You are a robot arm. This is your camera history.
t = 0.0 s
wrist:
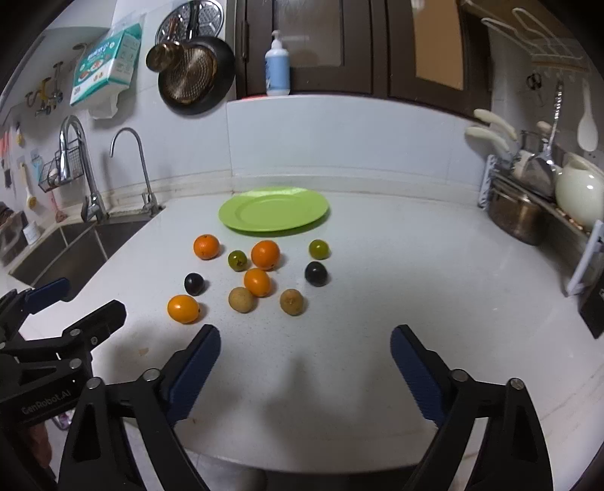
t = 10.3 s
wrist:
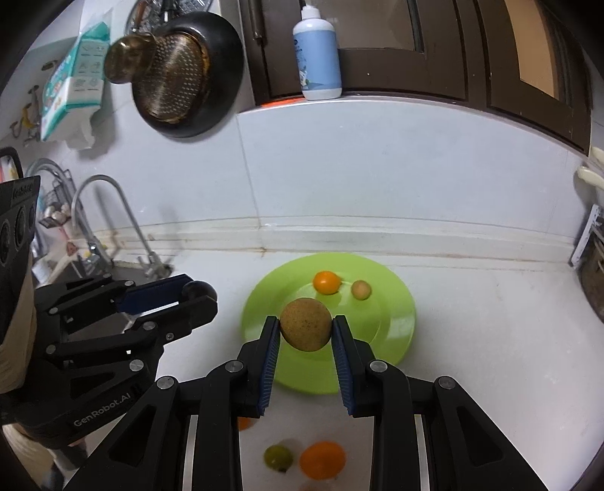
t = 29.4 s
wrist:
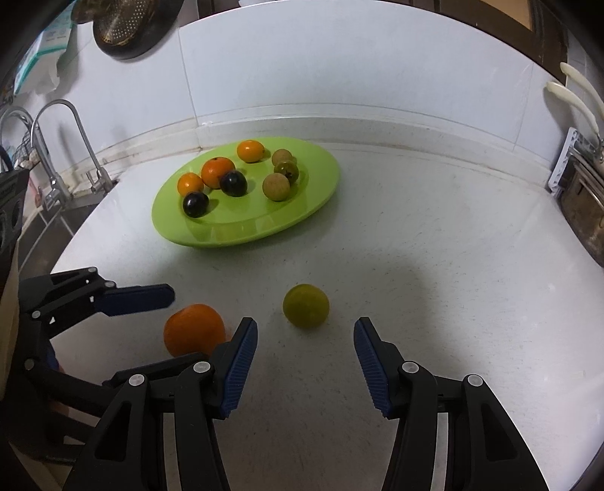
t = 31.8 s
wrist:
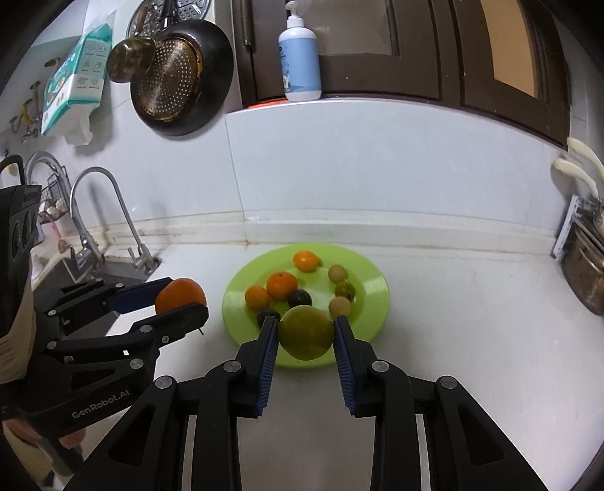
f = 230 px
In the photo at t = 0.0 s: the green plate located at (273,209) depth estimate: 47.7 centimetres
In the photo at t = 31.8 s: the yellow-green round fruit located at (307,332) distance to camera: 10.7 centimetres
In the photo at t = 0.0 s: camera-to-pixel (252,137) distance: 51.7 centimetres
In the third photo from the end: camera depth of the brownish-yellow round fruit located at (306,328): 11.1 centimetres
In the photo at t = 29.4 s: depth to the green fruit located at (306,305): 13.8 centimetres
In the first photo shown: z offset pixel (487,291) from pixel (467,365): 8.5 centimetres
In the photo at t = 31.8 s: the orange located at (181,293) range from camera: 14.4 centimetres
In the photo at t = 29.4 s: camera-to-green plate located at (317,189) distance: 22.1 centimetres
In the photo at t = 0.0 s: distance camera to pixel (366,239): 38.4 centimetres
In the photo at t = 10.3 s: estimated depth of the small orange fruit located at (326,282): 30.9 centimetres
